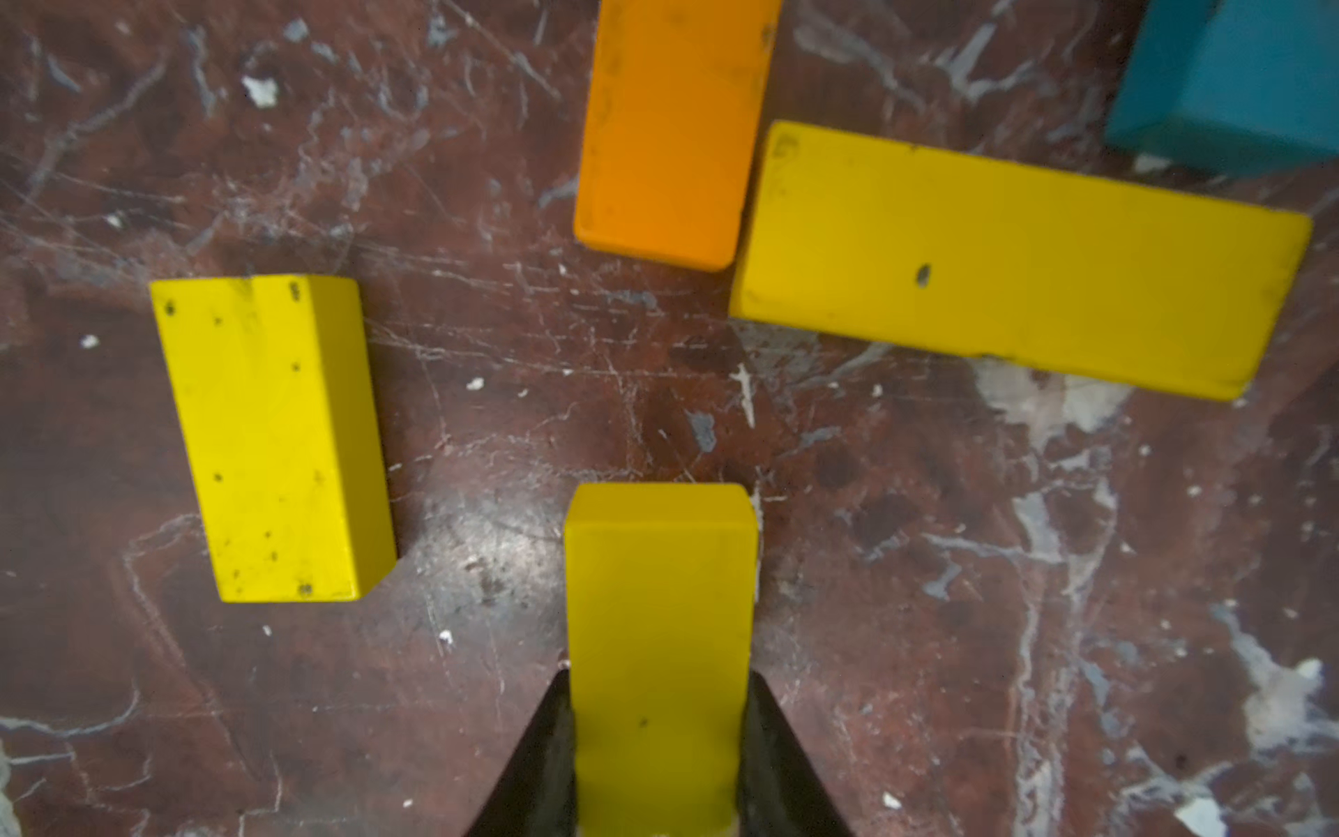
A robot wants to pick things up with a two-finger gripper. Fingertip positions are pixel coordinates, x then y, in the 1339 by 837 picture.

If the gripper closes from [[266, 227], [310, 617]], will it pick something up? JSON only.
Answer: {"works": true}

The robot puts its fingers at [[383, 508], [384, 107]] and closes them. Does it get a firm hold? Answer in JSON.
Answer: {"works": false, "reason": "finger_hits_object"}

